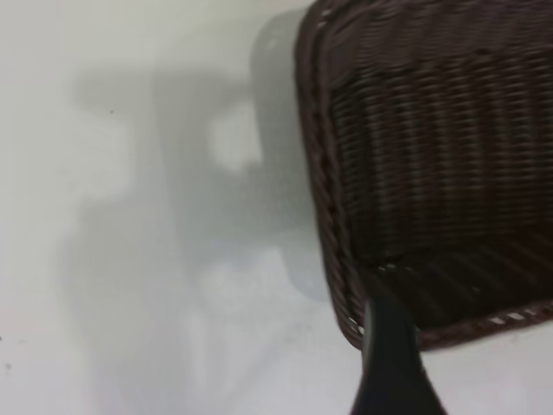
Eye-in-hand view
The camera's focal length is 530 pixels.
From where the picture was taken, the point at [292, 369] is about 0.400m away.
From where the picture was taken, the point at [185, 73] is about 0.357m away.
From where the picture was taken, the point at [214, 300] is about 0.383m away.
